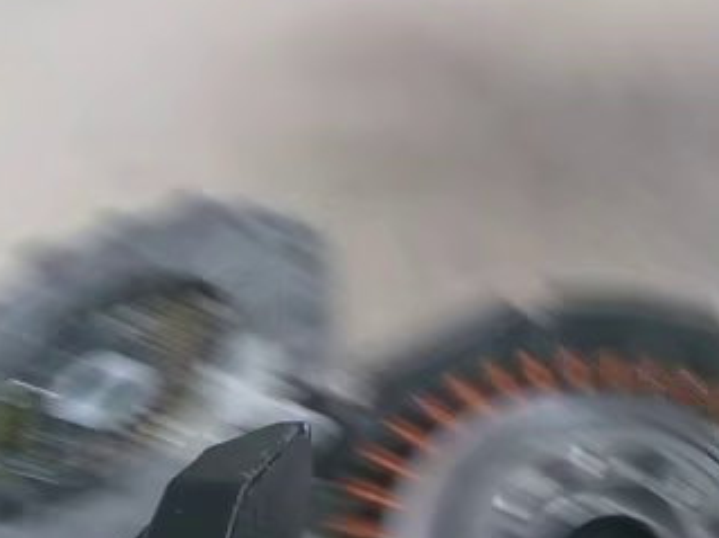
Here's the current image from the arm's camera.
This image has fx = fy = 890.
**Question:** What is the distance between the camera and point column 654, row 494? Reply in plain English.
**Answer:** Relative to the camera, point column 654, row 494 sits at a depth of 119 millimeters.

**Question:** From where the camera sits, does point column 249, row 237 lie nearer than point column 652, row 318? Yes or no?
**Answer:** No

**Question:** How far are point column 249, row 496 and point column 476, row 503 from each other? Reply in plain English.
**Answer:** Point column 476, row 503 lies at a distance from point column 249, row 496 of about 52 millimeters.

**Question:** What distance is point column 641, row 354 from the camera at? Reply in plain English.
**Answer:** The camera sees point column 641, row 354 at a depth of 134 millimeters.

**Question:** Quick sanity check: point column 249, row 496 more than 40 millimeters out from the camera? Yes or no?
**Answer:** Yes

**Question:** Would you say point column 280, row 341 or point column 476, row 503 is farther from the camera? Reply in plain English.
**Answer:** Between point column 280, row 341 and point column 476, row 503, the one lying at greater depth is point column 280, row 341.

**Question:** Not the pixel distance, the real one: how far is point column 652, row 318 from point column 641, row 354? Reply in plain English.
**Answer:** A straight line from point column 652, row 318 to point column 641, row 354 would be 8 millimeters long.

